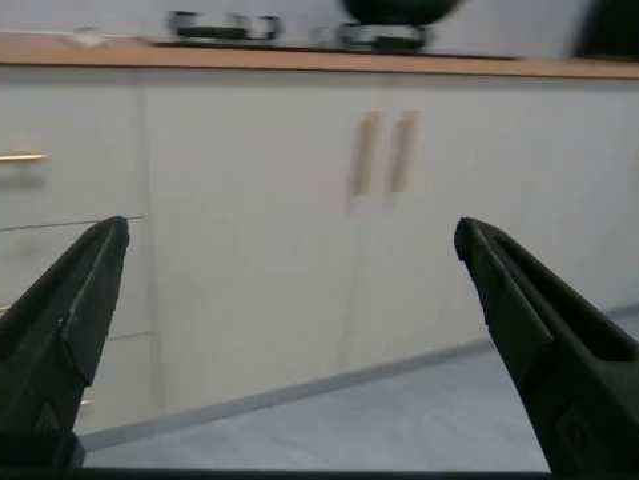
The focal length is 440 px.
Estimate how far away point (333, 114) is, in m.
0.78
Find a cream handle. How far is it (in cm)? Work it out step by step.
Position in the image: (402, 160)
Edge pixels: (397, 192), (409, 111)
Apparent span = √((409 − 397)² + (192 − 111)²) = 82 px
Real span ≈ 16.7 cm
Depth = focal length × real span / apparent span = 440 × 16.7 / 82 = 89.6 cm
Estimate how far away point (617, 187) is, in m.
1.21
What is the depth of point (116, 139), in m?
0.66
